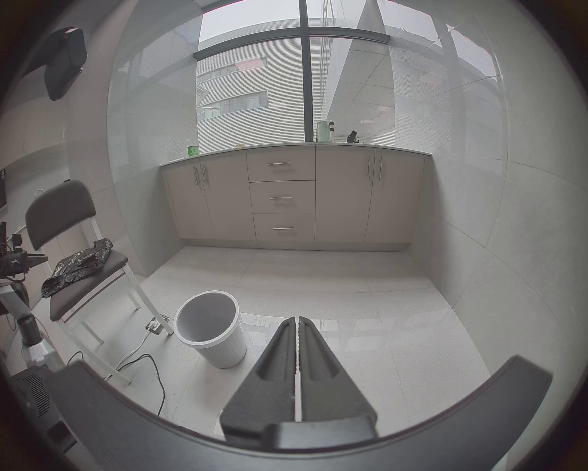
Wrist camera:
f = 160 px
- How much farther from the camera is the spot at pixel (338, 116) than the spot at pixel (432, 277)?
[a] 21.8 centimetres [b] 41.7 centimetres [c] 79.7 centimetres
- b
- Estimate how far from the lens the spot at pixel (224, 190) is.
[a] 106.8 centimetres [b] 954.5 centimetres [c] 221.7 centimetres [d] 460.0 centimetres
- a
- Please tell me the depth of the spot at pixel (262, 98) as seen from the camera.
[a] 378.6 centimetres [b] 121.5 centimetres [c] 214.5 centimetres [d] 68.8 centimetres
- b
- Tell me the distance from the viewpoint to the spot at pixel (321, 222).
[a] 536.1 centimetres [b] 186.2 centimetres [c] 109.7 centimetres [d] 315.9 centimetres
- c
